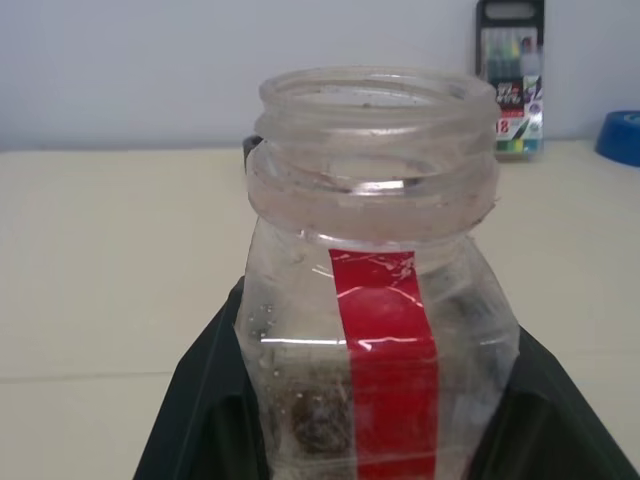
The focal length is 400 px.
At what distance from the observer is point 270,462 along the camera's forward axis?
0.066 m

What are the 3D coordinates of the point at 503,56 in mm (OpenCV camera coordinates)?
(219, -224, 463)

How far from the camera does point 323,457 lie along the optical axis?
64mm

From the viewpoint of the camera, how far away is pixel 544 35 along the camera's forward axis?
18.45 inches

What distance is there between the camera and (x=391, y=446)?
6.3 centimetres

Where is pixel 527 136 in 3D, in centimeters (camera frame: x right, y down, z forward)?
(24.8, -12.9, 46.5)

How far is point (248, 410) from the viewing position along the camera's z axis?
0.061 metres

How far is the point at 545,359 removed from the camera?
0.070 metres

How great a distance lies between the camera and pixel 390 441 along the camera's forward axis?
0.063 m

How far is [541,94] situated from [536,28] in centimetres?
8.3

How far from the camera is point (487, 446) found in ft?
0.213

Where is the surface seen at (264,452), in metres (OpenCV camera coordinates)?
(-0.009, 0.035, 0.066)

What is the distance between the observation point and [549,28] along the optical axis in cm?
48.8
